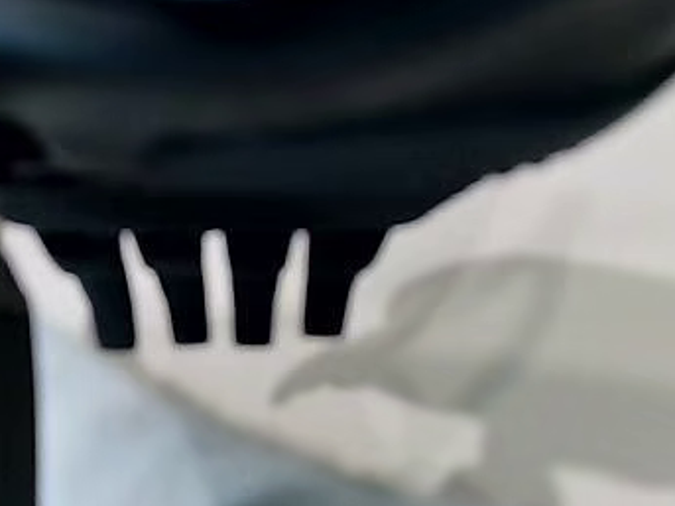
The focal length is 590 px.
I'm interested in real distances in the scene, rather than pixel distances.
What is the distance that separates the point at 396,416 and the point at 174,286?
129mm

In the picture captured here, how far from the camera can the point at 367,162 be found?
6.6 centimetres

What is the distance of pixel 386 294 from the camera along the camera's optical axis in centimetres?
23.7

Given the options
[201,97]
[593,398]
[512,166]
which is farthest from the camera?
[593,398]

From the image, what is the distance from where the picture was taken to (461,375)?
0.696ft

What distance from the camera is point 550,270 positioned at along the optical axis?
0.210m

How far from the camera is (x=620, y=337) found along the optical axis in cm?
19.2

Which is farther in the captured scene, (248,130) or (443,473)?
(443,473)

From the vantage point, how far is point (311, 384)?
0.235m

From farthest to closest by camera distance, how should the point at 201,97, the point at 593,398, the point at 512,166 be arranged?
the point at 593,398
the point at 512,166
the point at 201,97

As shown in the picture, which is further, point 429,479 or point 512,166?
point 429,479

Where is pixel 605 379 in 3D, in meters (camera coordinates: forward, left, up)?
(0.190, -0.081, -0.039)

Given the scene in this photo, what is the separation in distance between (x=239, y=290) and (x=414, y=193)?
0.175ft

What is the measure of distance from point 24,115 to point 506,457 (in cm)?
18.4

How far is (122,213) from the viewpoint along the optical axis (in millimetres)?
80

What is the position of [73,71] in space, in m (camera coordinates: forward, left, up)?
(0.047, 0.021, 0.014)

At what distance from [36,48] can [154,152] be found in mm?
15

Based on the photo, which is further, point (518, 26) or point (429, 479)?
point (429, 479)

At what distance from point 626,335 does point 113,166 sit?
174 millimetres

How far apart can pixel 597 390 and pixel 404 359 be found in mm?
64

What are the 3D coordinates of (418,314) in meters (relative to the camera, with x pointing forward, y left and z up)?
(0.228, -0.030, -0.024)

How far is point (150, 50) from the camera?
4.7cm

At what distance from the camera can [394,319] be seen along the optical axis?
232 millimetres
